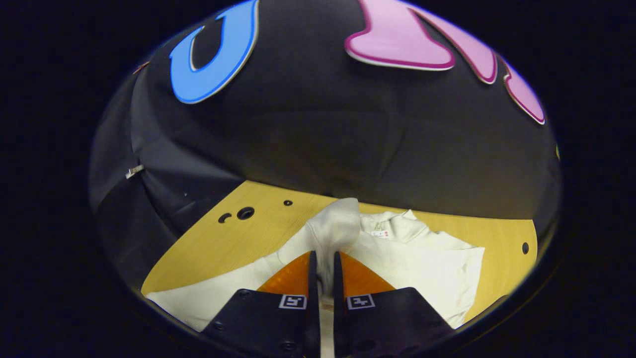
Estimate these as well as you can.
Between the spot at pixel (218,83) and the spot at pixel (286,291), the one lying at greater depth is the spot at pixel (218,83).
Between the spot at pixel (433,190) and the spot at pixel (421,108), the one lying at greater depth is the spot at pixel (433,190).
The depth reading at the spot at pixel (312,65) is 17.2 cm.
